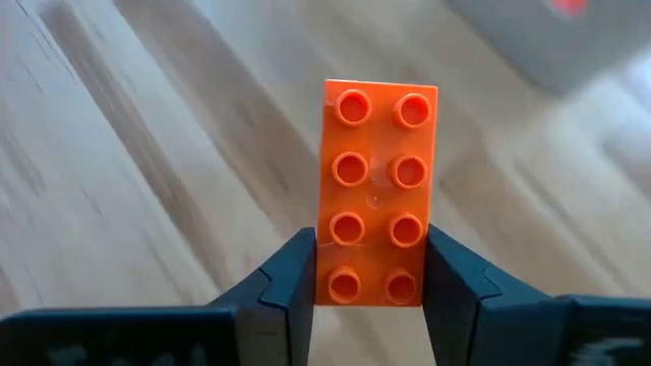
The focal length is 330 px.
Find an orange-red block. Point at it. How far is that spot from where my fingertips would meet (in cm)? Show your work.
Where the fingertips would meet: pixel (363, 239), depth ≈ 10.9 cm
Orange-red block: pixel (375, 193), depth ≈ 8.8 cm
Forward = object depth - fingertip depth = 8.8 - 10.9 = -2.1 cm
Right of the fingertips ≈ 0.1 cm
Down from the fingertips ≈ -1.6 cm
Straight-line distance = √(forward² + right² + down²) = √((-2.1)² + 0.1² + (-1.6)²) = 2.6 cm
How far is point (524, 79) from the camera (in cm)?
20.4
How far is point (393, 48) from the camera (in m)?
0.208
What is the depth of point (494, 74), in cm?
20.4
